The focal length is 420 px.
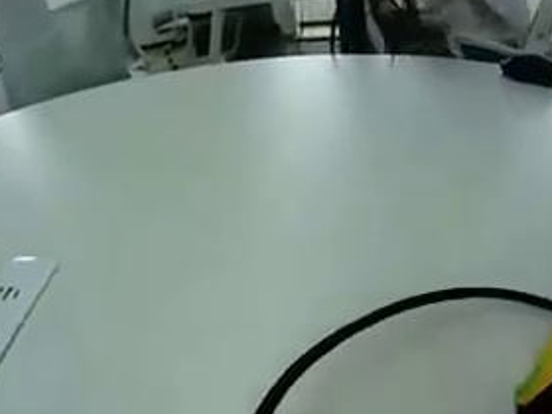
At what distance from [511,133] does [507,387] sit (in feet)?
0.927

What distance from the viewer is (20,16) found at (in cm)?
285.0

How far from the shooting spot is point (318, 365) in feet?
0.607

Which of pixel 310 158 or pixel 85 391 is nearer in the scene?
pixel 85 391

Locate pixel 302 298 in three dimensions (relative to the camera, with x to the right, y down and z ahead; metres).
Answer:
(0.015, 0.049, 0.221)

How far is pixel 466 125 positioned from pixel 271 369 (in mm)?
314

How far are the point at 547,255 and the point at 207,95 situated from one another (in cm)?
40.9

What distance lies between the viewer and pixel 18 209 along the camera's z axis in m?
0.355

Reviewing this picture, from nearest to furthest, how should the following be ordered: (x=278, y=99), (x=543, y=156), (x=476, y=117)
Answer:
(x=543, y=156) → (x=476, y=117) → (x=278, y=99)

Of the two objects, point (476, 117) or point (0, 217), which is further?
point (476, 117)

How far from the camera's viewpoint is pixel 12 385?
0.614ft

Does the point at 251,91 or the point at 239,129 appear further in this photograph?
the point at 251,91

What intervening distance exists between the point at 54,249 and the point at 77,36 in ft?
5.150

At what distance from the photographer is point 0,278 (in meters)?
0.269

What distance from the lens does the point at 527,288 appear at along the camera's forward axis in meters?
0.209

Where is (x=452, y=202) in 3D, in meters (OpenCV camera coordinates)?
(0.125, -0.009, 0.279)

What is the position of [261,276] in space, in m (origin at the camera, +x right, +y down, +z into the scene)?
(-0.008, 0.040, 0.238)

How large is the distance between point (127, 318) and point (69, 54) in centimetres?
165.6

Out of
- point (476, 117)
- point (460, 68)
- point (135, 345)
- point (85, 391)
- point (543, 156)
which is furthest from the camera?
point (460, 68)

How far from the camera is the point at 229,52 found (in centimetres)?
214.1

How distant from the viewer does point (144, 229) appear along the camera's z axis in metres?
0.290

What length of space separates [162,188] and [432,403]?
0.259 m

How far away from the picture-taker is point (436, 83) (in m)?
0.471
